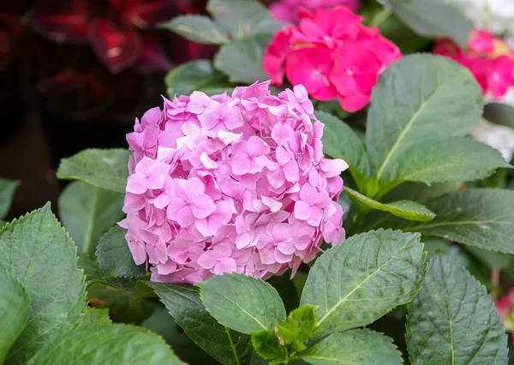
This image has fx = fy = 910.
What depth does the camera see the red flower cluster at (331, 56) at? Answer in centimetres. Answer: 81.6cm
Is the red flower cluster at (331, 56)'s width under 6cm? Answer: no
